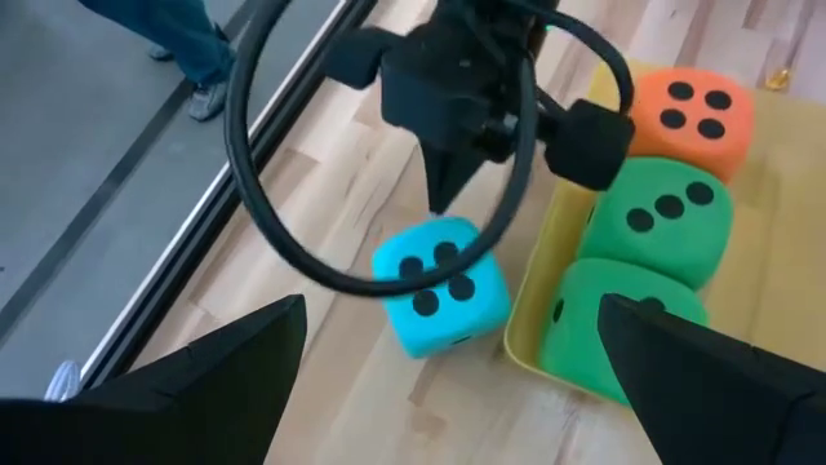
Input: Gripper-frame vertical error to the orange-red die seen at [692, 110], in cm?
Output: You'd move 4.0 centimeters up.
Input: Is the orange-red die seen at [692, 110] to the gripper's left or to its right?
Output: right
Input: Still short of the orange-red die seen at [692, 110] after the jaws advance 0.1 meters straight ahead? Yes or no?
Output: yes
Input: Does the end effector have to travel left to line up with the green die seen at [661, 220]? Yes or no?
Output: no
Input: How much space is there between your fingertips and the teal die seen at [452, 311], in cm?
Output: Distance is 16.2 centimeters.
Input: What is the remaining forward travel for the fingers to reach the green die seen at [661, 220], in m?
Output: Around 0.159 meters forward.
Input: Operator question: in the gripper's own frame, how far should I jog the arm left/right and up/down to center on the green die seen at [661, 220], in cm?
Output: Move 14.7 centimeters right and 2.6 centimeters down.
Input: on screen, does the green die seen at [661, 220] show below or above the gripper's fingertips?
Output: In the photo, the green die seen at [661, 220] is above the gripper's fingertips.
